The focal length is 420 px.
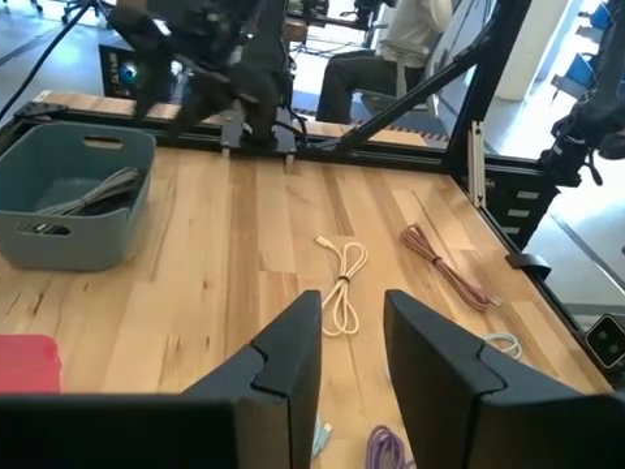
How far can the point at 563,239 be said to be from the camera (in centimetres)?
233.0

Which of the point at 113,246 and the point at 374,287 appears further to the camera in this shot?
the point at 374,287

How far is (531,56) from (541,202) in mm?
4083

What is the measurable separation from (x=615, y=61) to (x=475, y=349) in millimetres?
832

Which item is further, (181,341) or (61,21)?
(61,21)

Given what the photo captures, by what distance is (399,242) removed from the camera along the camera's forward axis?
1.907 feet

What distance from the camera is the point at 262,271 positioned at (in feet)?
1.603

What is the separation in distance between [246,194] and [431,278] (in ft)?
0.931

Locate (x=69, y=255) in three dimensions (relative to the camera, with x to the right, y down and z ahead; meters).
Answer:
(-0.242, 0.022, 0.420)

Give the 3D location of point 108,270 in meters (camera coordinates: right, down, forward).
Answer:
(-0.217, 0.038, 0.450)

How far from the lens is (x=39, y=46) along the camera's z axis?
3.688 meters

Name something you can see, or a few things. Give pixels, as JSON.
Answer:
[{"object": "grey cable", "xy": [93, 196]}]

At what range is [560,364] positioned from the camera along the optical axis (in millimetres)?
441

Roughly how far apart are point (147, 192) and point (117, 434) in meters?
0.569

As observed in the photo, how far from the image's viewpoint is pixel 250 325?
42.2 centimetres

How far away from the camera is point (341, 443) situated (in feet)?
1.102

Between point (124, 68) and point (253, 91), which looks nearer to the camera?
point (253, 91)

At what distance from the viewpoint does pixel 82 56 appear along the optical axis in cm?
357.1
